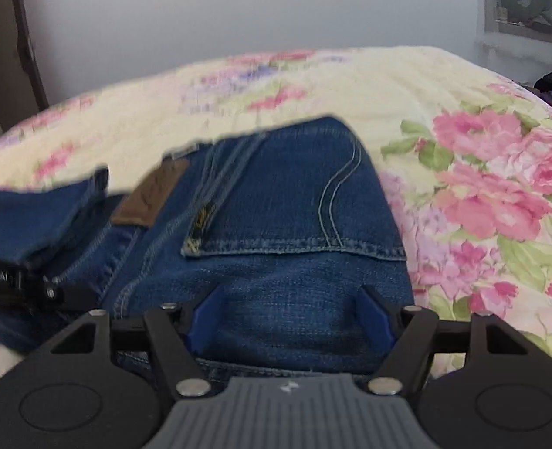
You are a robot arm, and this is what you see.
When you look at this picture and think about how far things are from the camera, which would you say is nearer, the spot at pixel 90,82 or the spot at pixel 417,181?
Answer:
spot at pixel 417,181
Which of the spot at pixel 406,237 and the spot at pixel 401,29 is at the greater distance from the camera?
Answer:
spot at pixel 401,29
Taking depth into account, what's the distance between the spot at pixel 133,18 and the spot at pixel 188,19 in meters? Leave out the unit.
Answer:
0.43
